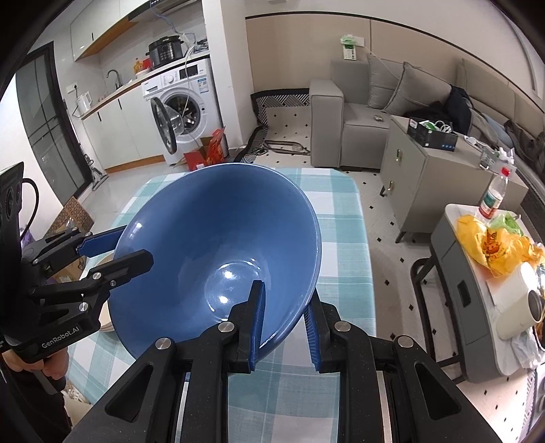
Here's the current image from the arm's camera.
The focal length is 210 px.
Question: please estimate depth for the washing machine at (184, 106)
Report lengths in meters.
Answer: 1.206

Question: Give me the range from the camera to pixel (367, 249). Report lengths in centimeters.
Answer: 36.9

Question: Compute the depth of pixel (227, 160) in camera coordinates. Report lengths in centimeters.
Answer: 152.2

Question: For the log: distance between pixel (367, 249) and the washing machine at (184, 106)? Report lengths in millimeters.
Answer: 1569

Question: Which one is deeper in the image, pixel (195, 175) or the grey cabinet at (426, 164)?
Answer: grey cabinet at (426, 164)

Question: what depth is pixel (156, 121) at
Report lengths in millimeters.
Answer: 1239

